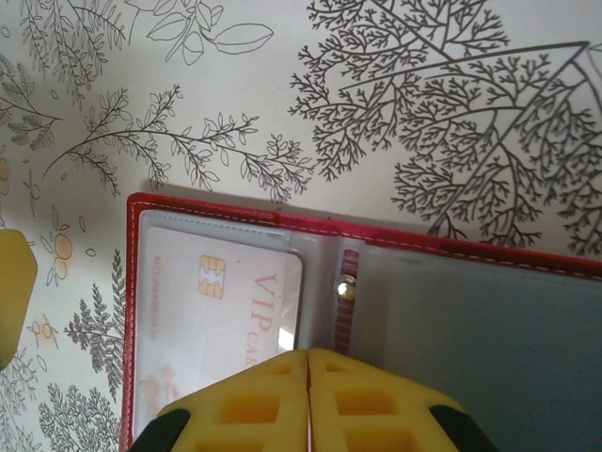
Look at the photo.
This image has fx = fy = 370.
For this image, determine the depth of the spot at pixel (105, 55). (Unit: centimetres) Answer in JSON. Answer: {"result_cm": 13.3}
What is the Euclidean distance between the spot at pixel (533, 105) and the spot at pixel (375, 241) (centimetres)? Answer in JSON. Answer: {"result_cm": 4.3}
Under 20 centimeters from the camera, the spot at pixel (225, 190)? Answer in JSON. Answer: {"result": true}
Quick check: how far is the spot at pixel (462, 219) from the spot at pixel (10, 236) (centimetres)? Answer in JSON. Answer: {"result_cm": 12.2}
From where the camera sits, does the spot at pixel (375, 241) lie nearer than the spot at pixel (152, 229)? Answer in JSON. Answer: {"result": true}
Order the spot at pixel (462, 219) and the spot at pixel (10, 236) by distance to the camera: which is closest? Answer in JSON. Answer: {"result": "spot at pixel (462, 219)"}
